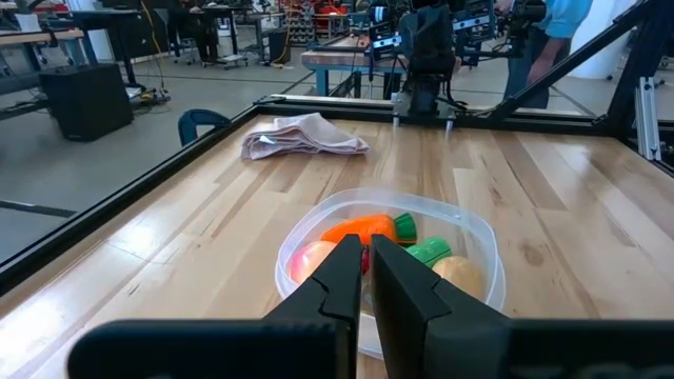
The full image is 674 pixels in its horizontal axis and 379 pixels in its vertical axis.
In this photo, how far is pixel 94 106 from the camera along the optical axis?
2905 millimetres

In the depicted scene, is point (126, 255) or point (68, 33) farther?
point (68, 33)

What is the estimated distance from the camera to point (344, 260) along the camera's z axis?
0.278ft

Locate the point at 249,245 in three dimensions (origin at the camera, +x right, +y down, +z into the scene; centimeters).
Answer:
(-9.6, 5.6, 36.2)

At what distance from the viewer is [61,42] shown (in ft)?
9.77

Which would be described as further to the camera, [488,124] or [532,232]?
[488,124]

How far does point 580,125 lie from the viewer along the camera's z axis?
0.67m

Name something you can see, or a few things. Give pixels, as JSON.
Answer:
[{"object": "peach-pink fruit", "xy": [314, 258]}, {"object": "orange carrot", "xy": [358, 228]}]

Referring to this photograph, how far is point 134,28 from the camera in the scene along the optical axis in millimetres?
4105

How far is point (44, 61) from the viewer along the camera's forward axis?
10.882ft

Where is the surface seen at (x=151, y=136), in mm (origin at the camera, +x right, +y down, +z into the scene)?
(-1664, -502, 2990)

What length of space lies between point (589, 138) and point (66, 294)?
2.737 feet

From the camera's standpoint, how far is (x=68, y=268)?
0.33 m

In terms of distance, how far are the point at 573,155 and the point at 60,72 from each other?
3.56m

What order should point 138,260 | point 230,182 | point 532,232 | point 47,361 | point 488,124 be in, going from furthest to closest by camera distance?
point 488,124 → point 230,182 → point 532,232 → point 138,260 → point 47,361

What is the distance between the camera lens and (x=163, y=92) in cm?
395.5

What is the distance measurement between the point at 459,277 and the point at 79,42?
429.7cm

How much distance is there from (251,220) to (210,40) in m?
5.46
